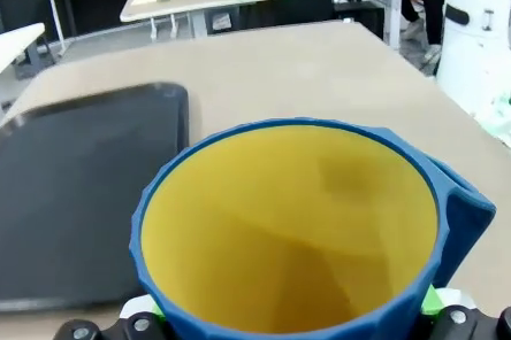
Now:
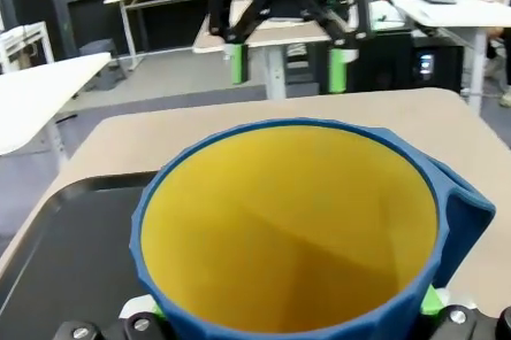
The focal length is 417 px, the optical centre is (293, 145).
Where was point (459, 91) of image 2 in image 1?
hidden
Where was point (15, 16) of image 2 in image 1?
out of view
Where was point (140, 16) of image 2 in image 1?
[68, 2]
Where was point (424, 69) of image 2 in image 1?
hidden
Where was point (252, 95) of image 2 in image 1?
hidden
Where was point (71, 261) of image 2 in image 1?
[23, 163]
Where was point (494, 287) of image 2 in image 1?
hidden
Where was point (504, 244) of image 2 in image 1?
[396, 115]
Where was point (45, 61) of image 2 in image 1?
out of view
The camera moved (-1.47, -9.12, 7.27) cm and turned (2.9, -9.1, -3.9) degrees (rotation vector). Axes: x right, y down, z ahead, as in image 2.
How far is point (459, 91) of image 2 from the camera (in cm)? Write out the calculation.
Match in image 1: hidden, so can't triangulate
Depth ~ 253.9 cm
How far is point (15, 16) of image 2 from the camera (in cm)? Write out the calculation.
Match in image 1: out of view, so can't triangulate
Depth ~ 414.8 cm
